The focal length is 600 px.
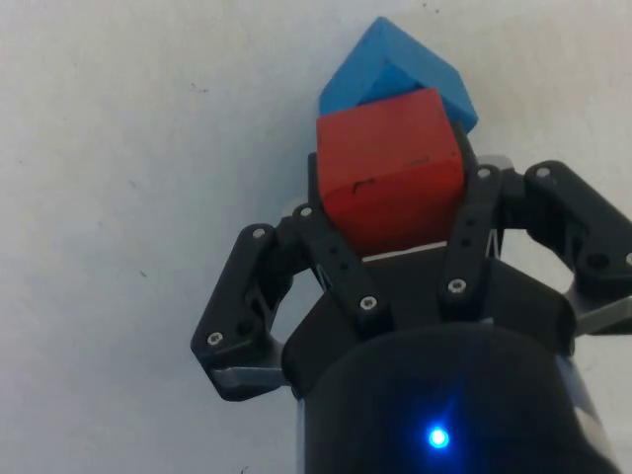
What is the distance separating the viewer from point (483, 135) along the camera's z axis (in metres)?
0.32

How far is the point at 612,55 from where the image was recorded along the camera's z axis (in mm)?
289

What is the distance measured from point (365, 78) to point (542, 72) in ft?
0.32

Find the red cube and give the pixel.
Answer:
(390, 167)

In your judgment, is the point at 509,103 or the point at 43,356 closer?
the point at 509,103

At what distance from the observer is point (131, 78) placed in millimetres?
295

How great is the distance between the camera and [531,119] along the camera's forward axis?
1.021 feet

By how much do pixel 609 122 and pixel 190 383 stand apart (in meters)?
0.33

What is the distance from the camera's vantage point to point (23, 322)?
411mm

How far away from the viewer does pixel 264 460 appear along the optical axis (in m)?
0.53

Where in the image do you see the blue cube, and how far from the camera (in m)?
(396, 75), 0.241 m

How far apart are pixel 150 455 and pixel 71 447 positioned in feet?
0.21

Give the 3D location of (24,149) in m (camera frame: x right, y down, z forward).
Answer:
(-0.156, -0.052, 0.321)

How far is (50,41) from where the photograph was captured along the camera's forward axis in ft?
0.93

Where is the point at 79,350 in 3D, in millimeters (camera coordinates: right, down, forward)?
(-169, 73, 430)

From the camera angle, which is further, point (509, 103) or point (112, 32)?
point (509, 103)

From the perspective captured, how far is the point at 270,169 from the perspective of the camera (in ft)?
1.08

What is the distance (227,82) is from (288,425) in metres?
0.30
